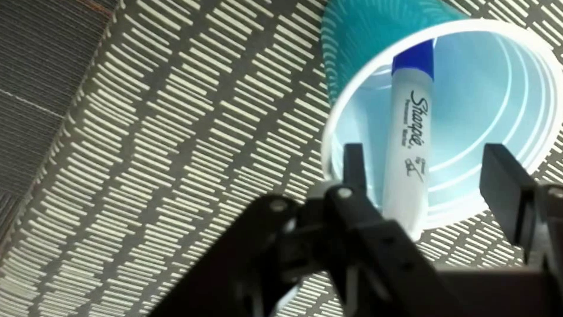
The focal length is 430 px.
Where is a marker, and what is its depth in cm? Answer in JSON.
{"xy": [410, 132], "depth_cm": 19.0}
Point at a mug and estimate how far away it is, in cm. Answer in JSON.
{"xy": [376, 13], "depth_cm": 18.4}
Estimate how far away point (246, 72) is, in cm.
26.3
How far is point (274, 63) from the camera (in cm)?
26.3
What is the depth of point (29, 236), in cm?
30.1
